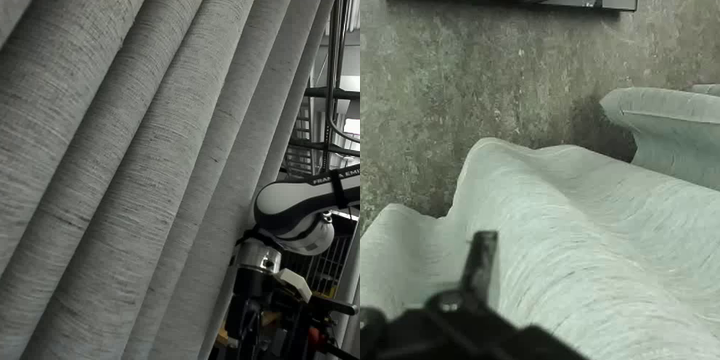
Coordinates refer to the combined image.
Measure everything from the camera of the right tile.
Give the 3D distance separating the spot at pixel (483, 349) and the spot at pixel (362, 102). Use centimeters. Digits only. 119.4
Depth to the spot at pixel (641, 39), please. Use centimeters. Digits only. 129.5
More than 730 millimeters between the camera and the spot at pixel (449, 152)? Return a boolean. true
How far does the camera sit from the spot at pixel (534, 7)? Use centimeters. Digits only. 124.7
